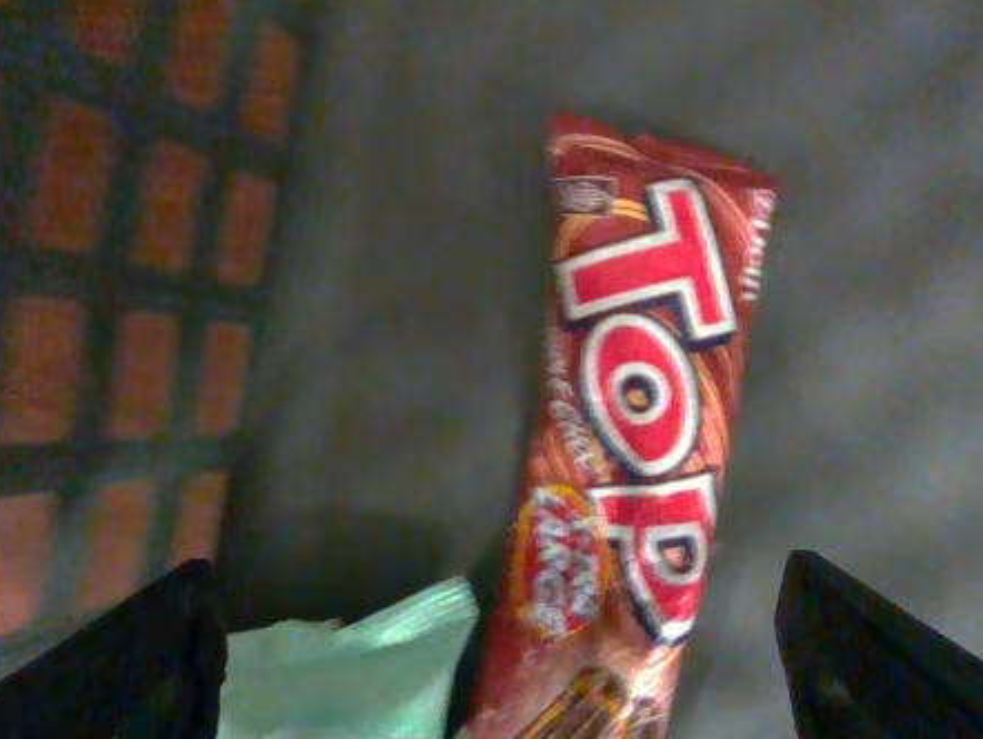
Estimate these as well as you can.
the teal packet @ (328, 682) forward separation from the gripper tips along the gripper's axis ... 4 cm.
Wrist image vertical direction from the gripper's centerline for the wrapper @ (663, 205) ... Up.
the wrapper @ (663, 205) side relative to gripper (left/right) ... Right.
